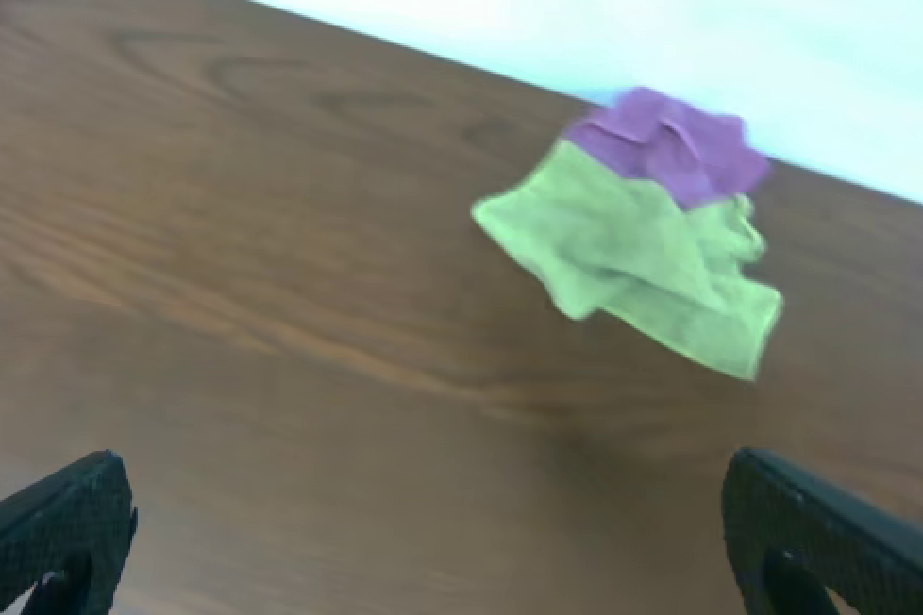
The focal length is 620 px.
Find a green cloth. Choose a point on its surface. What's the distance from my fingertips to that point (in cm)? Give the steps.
Where the fingertips would meet: pixel (415, 497), depth ≈ 9.5 cm
Green cloth: pixel (635, 257), depth ≈ 48.2 cm
Forward = object depth - fingertip depth = 48.2 - 9.5 = 38.7 cm
Right of the fingertips ≈ 17.2 cm
Down from the fingertips ≈ -4.7 cm
Total distance = √(forward² + right² + down²) = √(38.7² + 17.2² + (-4.7)²) = 42.6 cm
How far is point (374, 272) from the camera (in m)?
0.478
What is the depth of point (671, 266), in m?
0.473
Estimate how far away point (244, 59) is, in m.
0.566
